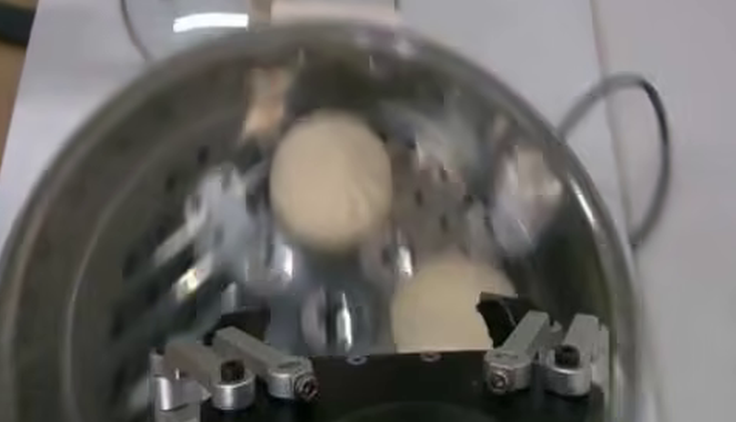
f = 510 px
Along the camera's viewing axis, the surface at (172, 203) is 0.289 m out.
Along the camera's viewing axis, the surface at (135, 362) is 0.272 m out.
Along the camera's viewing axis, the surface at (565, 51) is 0.523 m out.
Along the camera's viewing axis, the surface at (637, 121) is 0.499 m out.
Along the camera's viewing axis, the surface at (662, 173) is 0.479 m out.
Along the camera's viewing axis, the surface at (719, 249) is 0.469 m out.
